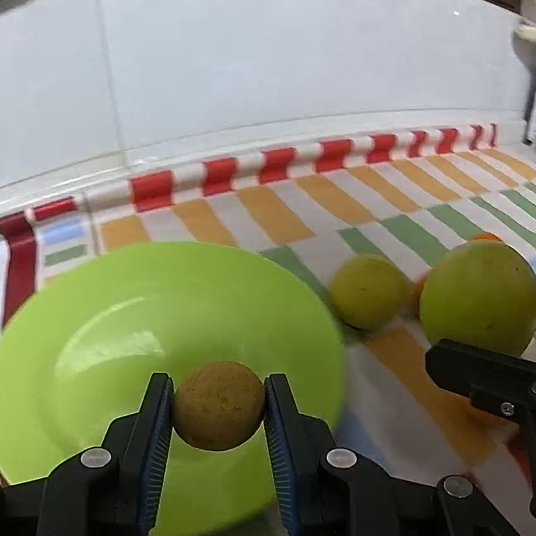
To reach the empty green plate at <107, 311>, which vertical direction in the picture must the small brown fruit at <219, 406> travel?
Up
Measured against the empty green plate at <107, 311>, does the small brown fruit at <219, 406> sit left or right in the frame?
Right
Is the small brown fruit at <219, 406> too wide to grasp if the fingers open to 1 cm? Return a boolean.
True
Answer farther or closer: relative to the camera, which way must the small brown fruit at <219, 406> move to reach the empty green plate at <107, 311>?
Farther
